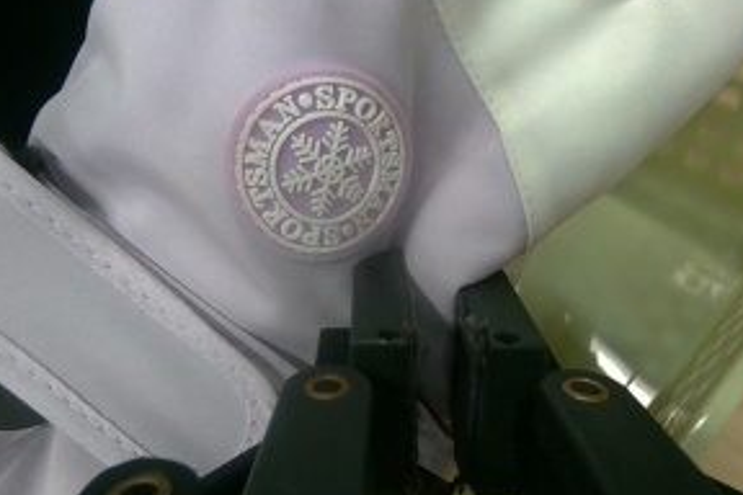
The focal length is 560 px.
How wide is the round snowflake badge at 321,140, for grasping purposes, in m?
0.025m.
